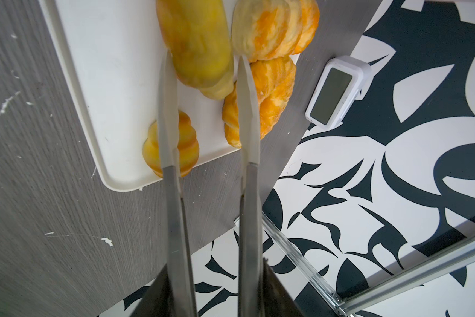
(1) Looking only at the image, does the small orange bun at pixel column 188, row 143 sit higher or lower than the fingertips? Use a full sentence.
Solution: In the image, the small orange bun at pixel column 188, row 143 appears higher than the fingertips.
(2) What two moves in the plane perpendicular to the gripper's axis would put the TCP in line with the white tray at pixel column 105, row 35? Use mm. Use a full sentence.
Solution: In the end effector's frame, pointing the fingers straight at the white tray at pixel column 105, row 35 calls for a shift of 86 millimetres left and 109 millimetres up.
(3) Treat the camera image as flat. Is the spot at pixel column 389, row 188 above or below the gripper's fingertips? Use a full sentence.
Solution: In the camera image, the spot at pixel column 389, row 188 is above the gripper's fingertips.
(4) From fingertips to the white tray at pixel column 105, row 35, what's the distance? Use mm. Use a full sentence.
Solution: Right now, the white tray at pixel column 105, row 35 is 180 millimetres from the gripper tips.
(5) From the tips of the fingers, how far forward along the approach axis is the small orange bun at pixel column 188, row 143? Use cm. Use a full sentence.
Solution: Looking down the gripper's axis, the fingertips are behind the small orange bun at pixel column 188, row 143 by 14.3 centimetres.
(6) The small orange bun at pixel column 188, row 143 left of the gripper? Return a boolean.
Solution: true
